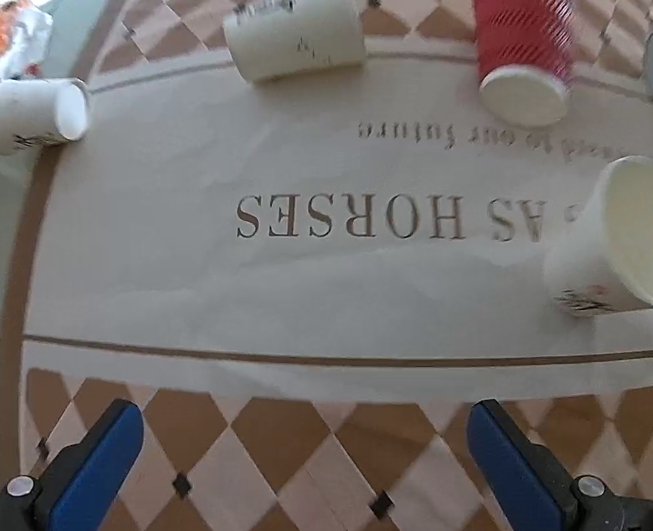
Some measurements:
Which is farther away in this picture, the spot at (370,331) or the spot at (113,127)?
The spot at (113,127).
Tell me how far into the scene the spot at (429,365) sits, measured from the camera. In centimetres, please. Round it.
22 centimetres.
Which is nearer to us in this shot, the spot at (601,222) or the spot at (522,83)?
The spot at (601,222).
What depth would a depth sensor at the camera report for the spot at (465,182) in centimetres? Round it.
25 centimetres.
How far from the camera would you say the spot at (475,96) is in centimetres? Round it.
27 centimetres.
